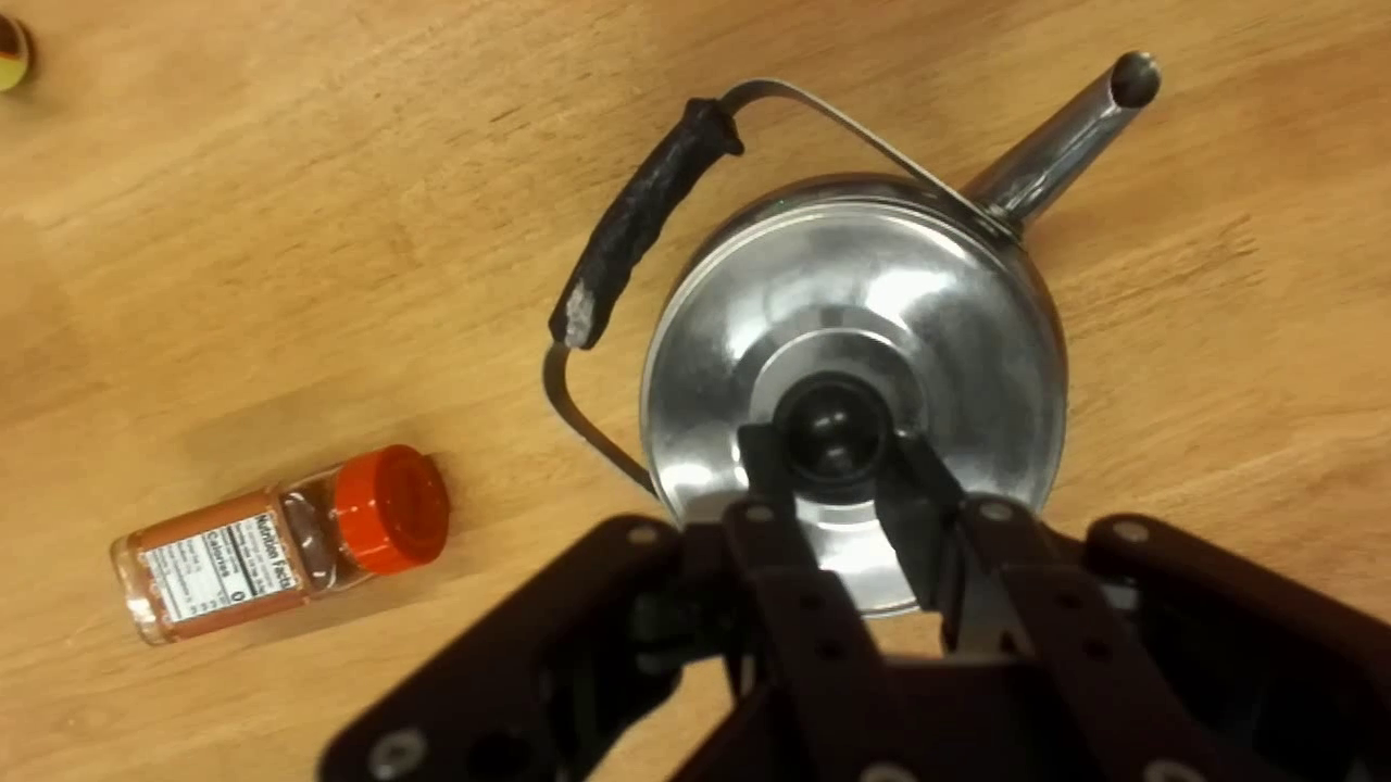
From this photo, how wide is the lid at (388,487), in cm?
4.0 centimeters
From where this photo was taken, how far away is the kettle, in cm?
17.2 centimeters
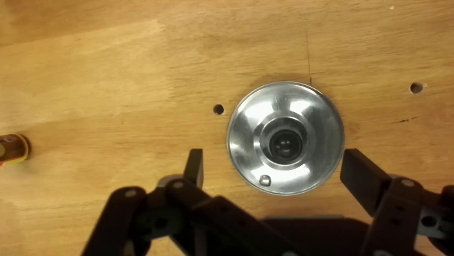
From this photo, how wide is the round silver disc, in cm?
9.5 centimeters
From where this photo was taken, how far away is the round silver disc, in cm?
19.7 centimeters
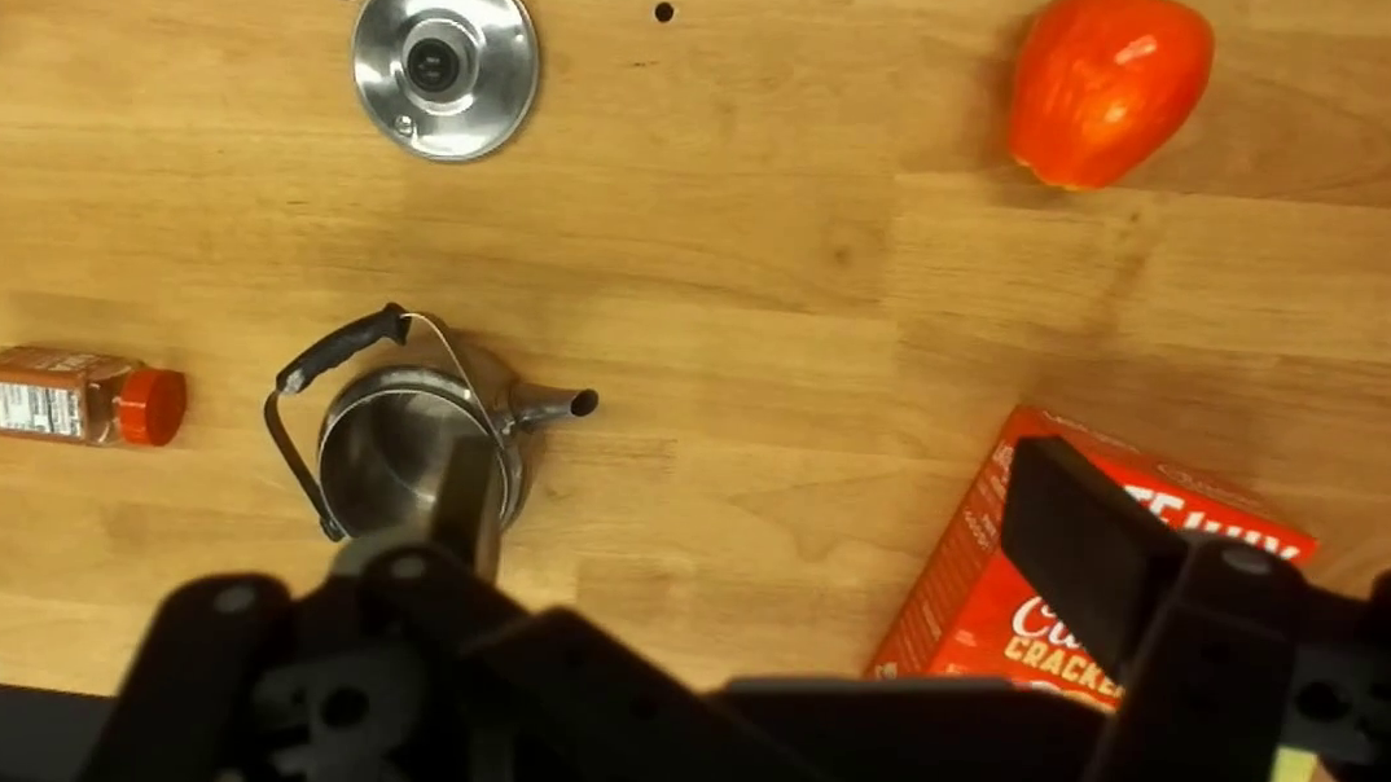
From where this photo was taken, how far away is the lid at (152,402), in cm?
52.0 centimeters
